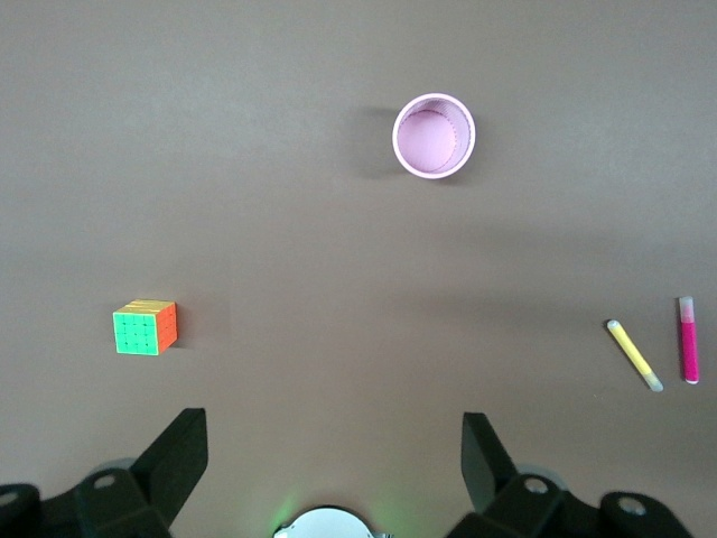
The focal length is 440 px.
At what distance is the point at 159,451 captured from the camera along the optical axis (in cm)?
12.1

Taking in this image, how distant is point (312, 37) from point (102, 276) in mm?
449

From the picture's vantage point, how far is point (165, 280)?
0.633 meters

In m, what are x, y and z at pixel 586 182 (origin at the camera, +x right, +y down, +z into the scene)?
(0.299, -0.122, 0.575)

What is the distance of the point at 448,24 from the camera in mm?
536

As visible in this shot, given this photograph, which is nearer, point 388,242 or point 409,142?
point 409,142

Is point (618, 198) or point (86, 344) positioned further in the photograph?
point (86, 344)

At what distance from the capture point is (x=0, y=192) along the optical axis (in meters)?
0.611

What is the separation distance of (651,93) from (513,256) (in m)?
0.263

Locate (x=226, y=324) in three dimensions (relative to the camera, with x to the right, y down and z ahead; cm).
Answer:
(-20.1, 7.5, 64.5)

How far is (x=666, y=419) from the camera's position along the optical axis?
652 millimetres

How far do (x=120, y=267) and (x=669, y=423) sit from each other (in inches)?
33.58

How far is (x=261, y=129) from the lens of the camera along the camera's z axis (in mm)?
576

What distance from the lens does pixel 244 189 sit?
0.596 metres

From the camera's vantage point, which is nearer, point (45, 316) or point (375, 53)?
point (375, 53)

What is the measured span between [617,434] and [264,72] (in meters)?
0.732

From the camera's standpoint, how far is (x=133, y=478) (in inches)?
4.36
